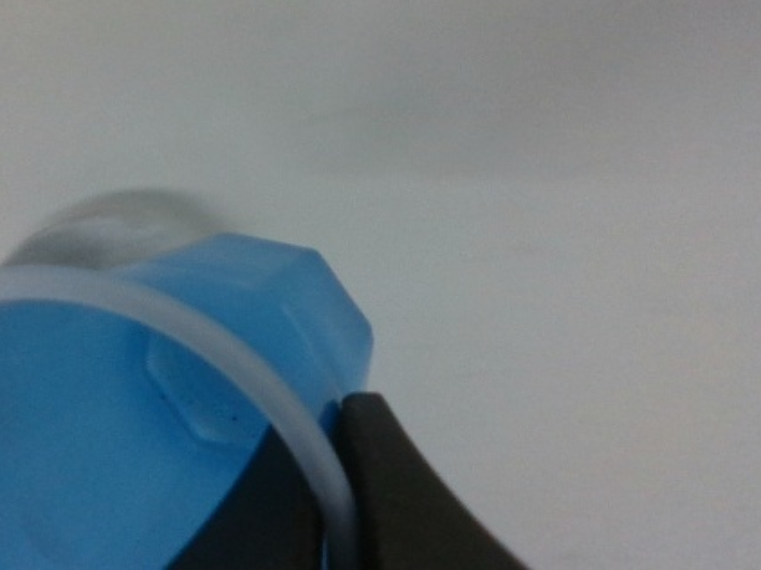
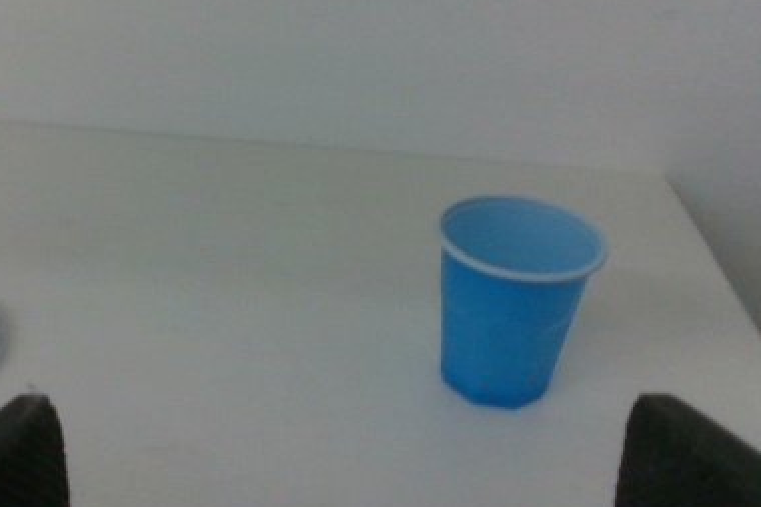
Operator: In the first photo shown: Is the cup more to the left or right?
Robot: left
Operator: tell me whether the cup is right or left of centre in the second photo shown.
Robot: right
